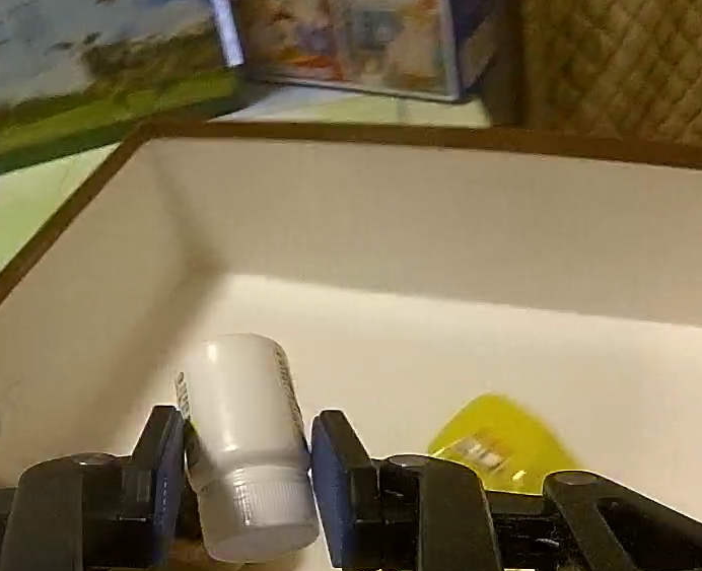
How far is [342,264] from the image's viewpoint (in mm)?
456

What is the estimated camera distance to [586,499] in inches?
3.51

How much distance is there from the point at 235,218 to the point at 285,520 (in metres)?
0.35

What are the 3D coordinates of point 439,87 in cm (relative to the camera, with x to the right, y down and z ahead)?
(7.6, -16.2, 61.2)

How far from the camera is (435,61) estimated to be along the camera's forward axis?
0.60 m

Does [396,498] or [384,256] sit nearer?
[396,498]

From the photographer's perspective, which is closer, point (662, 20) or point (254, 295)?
point (254, 295)

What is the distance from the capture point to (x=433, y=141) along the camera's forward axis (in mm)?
379

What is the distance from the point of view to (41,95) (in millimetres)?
606

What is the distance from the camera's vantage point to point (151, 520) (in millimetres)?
96

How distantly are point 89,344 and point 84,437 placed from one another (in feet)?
0.17

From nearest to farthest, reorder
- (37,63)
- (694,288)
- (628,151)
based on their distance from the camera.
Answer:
(628,151) → (694,288) → (37,63)

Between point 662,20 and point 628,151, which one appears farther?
point 662,20

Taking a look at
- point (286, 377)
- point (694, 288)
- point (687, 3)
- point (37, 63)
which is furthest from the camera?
point (687, 3)

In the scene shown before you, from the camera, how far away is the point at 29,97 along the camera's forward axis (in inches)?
23.84

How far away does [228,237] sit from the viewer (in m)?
0.47

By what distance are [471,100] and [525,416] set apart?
1.131 ft

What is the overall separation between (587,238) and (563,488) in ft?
1.03

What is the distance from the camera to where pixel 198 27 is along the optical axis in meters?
0.60

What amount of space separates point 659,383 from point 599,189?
0.357 ft

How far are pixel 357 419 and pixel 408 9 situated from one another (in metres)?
0.34

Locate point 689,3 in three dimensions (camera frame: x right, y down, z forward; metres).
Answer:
(0.342, -0.269, 0.662)

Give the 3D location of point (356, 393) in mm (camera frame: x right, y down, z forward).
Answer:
(4, 58, 410)
